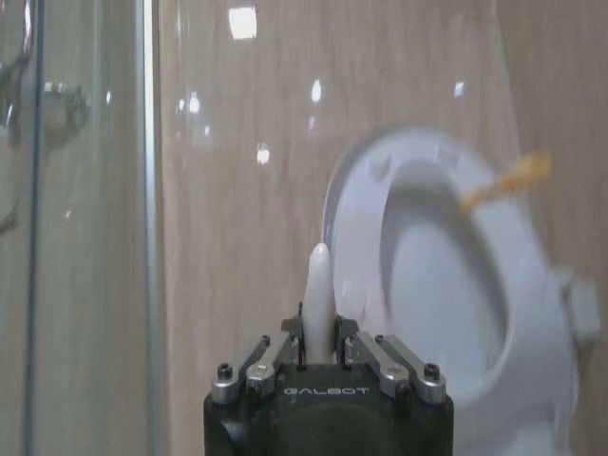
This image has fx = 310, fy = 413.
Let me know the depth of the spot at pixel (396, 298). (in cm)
57.6 centimetres
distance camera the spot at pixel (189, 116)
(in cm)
88.6 centimetres
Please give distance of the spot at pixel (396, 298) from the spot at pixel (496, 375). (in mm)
180 millimetres
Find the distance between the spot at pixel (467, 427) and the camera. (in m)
0.446 metres
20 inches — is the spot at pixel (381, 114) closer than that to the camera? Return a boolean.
False
